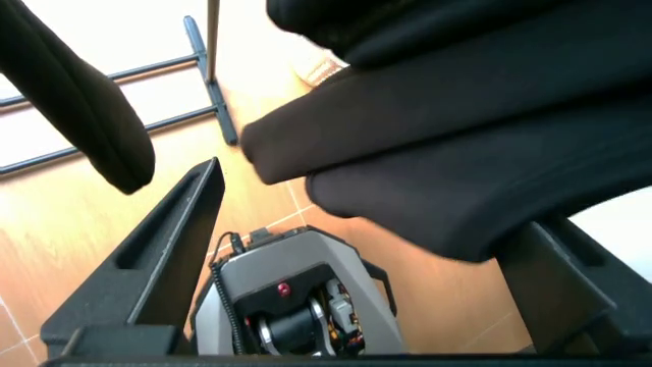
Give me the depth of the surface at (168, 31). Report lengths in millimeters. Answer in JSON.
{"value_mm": 1012}
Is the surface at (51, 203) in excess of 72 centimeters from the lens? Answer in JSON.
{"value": true}
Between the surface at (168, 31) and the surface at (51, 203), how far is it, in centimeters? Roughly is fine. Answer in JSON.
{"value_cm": 60}
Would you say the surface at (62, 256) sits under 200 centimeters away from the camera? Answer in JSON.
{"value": true}
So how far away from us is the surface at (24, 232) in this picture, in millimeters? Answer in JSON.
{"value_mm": 899}
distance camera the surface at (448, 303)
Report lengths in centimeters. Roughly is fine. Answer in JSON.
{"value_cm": 137}
